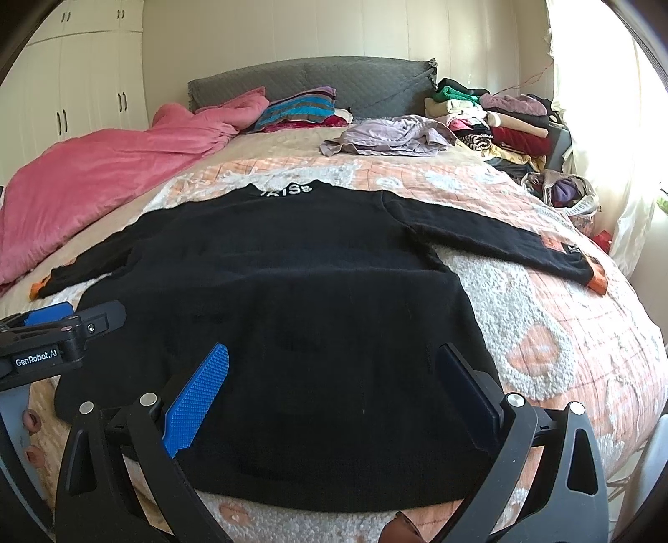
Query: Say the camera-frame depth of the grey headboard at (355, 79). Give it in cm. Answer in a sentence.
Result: From the lens, the grey headboard at (355, 79) is about 158.3cm away.
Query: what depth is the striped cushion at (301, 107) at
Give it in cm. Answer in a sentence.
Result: The striped cushion at (301, 107) has a depth from the camera of 147.5cm.
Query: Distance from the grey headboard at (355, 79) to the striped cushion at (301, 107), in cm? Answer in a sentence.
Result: The distance from the striped cushion at (301, 107) to the grey headboard at (355, 79) is 55.9cm.
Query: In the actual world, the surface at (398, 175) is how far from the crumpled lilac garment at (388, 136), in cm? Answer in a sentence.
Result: A string stretched from the surface at (398, 175) to the crumpled lilac garment at (388, 136) would measure 36.2cm.
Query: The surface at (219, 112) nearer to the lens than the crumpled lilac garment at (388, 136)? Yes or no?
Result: No.
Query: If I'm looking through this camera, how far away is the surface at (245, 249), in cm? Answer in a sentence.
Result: The estimated depth of the surface at (245, 249) from the camera is 29.5cm.
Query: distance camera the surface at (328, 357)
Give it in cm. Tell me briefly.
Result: The camera is separated from the surface at (328, 357) by 17.4cm.
